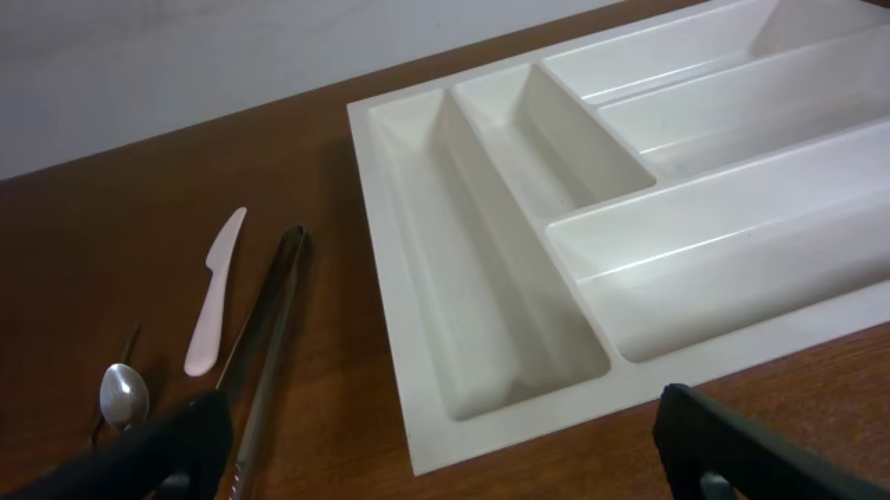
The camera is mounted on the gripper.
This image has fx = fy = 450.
The lateral shift required before the jaws line up with the spoon at [121, 390] is 7 inches left.
Projected onto the approach axis, the distance from the fingertips to the spoon at [121, 390] comes to 5 inches.
Laterally, the white plastic knife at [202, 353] lies away from the gripper tips by 6 inches left.
The range from the camera to the white plastic knife is 12 inches.
